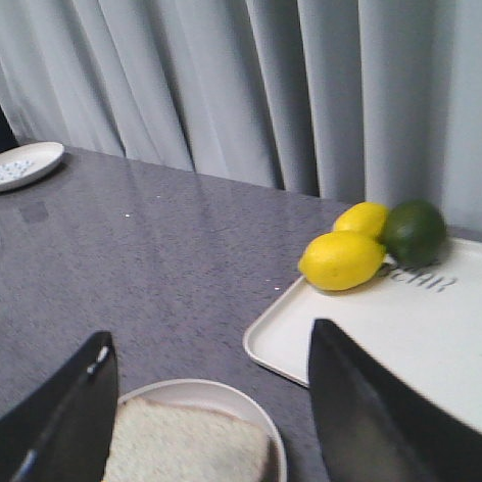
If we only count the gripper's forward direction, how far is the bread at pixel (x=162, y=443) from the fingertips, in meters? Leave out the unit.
0.201
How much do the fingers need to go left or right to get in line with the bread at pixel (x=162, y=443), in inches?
left 1.5
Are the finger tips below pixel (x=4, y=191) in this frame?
yes
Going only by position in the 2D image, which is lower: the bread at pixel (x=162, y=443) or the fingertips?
the bread at pixel (x=162, y=443)
